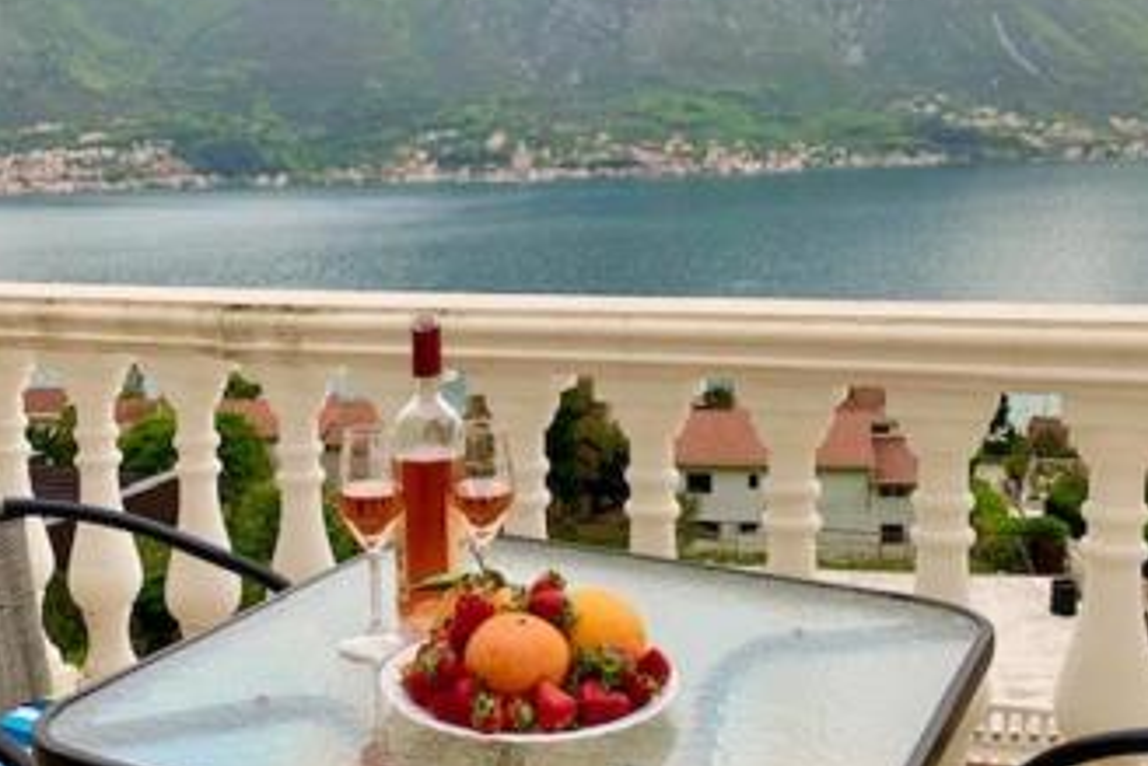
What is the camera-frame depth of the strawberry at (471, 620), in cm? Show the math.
Opposite edges: (490, 597), (450, 649)
True size parallel to the image plane: about 6.0 cm
Apparent size = sqrt((490 - 450)^2 + (649 - 597)^2) = 66 px
Focal length: about 1310 px
Depth = focal length * true size / apparent size = 1310 * 6.0 / 66 = 119.1 cm
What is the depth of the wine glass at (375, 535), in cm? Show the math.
Opposite edges: (366, 426), (369, 663)
True size parallel to the image plane: about 25.9 cm
Apparent size = sqrt((369 - 366)^2 + (663 - 426)^2) = 237 px
Depth = focal length * true size / apparent size = 1310 * 25.9 / 237 = 143.2 cm
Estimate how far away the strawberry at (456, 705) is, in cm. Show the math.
Opposite edges: (458, 676), (458, 726)
True size parallel to the image plane: about 4.5 cm
Apparent size = 726 - 676 = 50 px
Depth = focal length * true size / apparent size = 1310 * 4.5 / 50 = 117.9 cm
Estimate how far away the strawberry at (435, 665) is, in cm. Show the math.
Opposite edges: (404, 670), (463, 667)
True size parallel to the image plane: about 5.3 cm
Apparent size = sqrt((463 - 404)^2 + (670 - 667)^2) = 59 px
Depth = focal length * true size / apparent size = 1310 * 5.3 / 59 = 117.7 cm
